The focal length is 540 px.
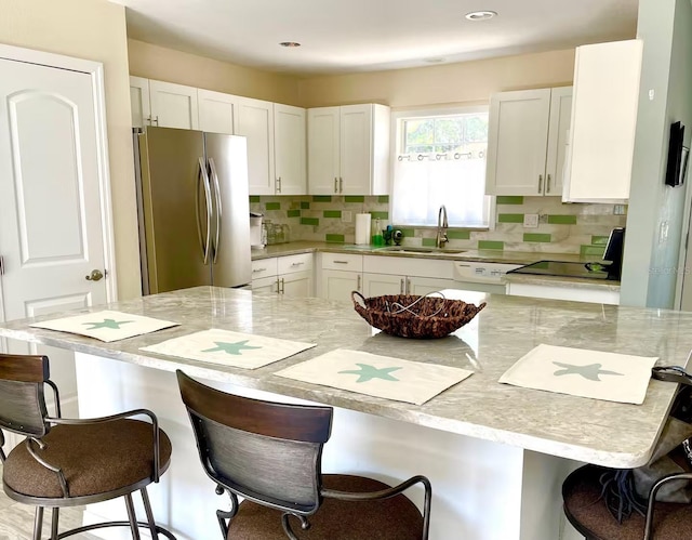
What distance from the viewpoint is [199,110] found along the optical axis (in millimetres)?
4020

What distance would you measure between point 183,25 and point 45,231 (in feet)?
5.27

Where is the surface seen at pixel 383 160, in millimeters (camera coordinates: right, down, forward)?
(343, -1004, 4926)

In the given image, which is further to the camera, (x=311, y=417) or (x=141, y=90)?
(x=141, y=90)

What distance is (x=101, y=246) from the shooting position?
3168 millimetres

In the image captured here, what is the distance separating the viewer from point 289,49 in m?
4.13

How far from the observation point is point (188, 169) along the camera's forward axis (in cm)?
344

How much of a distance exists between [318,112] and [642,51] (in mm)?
3042

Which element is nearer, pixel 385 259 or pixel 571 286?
pixel 571 286

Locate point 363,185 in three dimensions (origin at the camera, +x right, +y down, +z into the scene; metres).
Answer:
(0.16, -0.76, 4.84)

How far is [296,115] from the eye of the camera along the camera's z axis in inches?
195

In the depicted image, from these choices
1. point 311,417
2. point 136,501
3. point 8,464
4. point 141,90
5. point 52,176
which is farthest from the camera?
point 141,90

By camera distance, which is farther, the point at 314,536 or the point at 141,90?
the point at 141,90

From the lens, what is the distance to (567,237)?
4.30 meters

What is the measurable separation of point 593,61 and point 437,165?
2428 millimetres

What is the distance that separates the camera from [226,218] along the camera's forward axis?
12.2 feet

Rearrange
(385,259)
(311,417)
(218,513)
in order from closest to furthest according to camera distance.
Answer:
(311,417) < (218,513) < (385,259)

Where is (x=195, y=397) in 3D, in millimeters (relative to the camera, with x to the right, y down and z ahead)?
(-310, 262, 1102)

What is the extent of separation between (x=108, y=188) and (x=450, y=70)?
9.80ft

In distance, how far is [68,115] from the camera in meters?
2.95

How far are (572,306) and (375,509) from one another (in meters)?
1.28

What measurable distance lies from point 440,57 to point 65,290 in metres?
3.28

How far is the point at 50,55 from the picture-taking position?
2822mm
